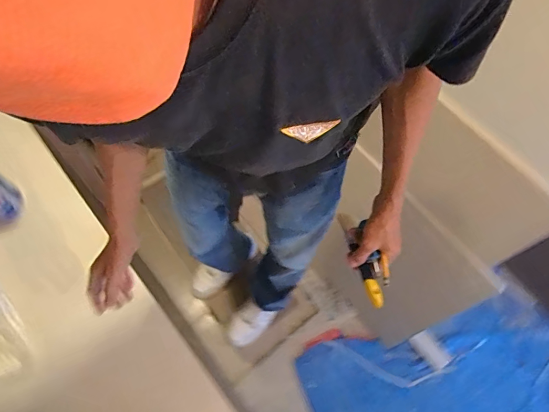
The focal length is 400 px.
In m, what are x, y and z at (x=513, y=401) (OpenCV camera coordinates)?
(0.989, 0.808, 1.624)

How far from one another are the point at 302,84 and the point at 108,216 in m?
0.84

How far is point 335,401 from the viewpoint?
1659mm

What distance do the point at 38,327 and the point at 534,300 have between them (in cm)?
194.7

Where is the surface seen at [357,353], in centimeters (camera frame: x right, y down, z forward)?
(36.0, 63.7, 171.0)

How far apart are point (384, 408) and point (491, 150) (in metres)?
1.18

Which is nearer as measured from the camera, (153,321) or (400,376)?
(153,321)

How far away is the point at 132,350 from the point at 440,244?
913 mm

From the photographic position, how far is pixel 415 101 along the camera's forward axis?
48.3 centimetres

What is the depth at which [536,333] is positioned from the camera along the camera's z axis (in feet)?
5.60

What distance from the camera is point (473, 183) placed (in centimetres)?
109.3

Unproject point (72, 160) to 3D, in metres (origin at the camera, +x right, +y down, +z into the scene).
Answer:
(-0.506, -0.115, 1.000)

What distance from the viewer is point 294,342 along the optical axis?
1752 millimetres

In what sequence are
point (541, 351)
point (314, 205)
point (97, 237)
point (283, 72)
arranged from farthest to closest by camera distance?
point (541, 351) → point (97, 237) → point (314, 205) → point (283, 72)

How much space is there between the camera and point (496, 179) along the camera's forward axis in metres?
1.03

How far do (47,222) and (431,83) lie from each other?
0.89 metres

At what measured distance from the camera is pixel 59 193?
0.98 metres

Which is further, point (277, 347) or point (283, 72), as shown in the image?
point (277, 347)

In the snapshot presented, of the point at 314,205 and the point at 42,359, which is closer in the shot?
the point at 314,205

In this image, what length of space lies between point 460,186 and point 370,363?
928 millimetres

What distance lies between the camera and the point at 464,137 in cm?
106.5

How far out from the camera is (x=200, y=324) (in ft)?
5.79

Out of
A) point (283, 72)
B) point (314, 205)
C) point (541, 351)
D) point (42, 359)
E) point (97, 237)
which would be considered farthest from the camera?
point (541, 351)
